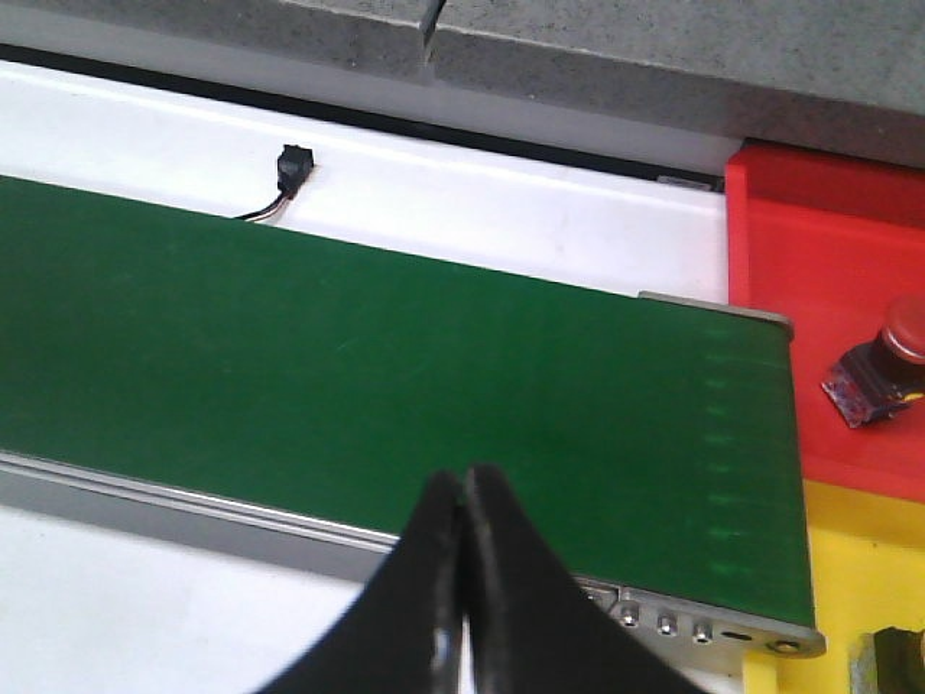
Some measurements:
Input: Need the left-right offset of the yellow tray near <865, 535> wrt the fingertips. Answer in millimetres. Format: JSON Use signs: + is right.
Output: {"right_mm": 203}
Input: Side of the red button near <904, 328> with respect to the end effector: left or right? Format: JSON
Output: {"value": "right"}
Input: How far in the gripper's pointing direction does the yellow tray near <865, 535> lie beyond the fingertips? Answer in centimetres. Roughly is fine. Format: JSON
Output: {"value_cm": 21}
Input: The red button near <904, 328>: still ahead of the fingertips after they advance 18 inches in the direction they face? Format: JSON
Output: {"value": false}
